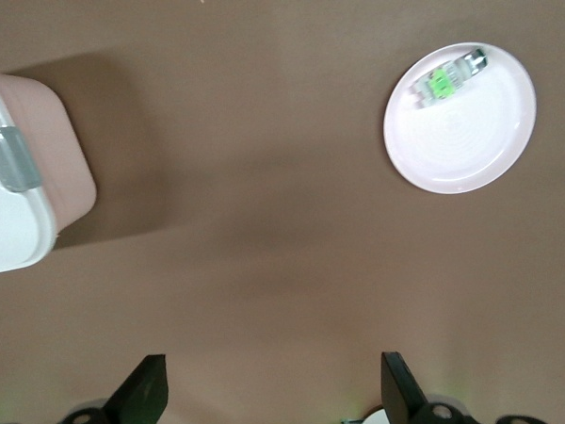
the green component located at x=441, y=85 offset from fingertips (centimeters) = right: 18.5, up: 19.8, forward: 29.3
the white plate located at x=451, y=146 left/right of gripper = right
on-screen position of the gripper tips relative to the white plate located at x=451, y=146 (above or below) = below
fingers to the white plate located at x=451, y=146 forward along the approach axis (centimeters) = 33.5
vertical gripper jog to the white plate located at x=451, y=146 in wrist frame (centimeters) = up: 13.0
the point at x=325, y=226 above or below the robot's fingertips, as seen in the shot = above
